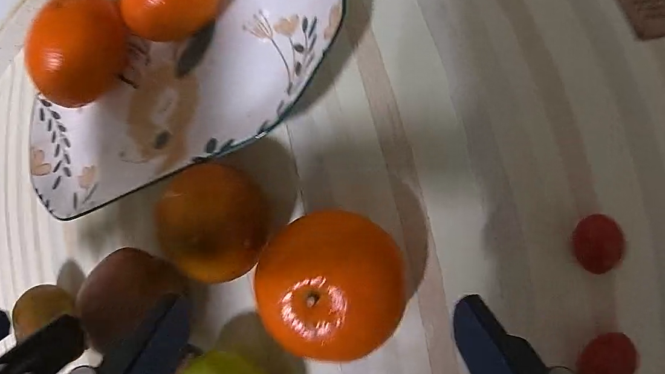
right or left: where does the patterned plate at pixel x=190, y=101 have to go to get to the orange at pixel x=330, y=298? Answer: right
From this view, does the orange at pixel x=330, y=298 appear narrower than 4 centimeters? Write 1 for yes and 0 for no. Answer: 0
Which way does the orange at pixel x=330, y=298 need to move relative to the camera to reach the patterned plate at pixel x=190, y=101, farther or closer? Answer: farther
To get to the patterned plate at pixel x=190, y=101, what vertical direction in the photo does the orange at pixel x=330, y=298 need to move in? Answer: up
